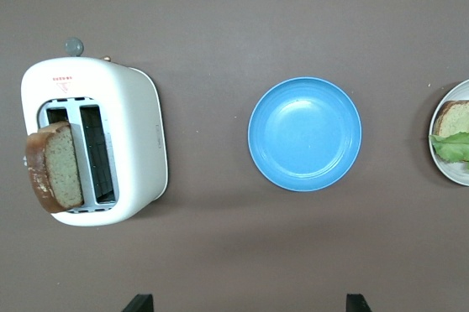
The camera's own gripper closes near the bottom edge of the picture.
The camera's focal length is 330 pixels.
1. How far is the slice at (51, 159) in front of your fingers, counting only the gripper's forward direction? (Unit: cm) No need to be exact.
Close to 21 centimetres.
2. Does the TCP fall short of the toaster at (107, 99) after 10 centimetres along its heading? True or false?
true
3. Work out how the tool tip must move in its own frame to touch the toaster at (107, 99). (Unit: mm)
Shift 199 millimetres to the left, 140 millimetres up and 260 millimetres forward.
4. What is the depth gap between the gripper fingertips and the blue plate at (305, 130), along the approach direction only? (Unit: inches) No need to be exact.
17 inches.
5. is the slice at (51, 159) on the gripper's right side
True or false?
false
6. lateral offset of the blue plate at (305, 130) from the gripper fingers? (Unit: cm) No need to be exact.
I'd say 7 centimetres to the right.
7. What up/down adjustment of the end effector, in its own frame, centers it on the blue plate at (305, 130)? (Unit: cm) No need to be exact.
The gripper should go 11 centimetres up.
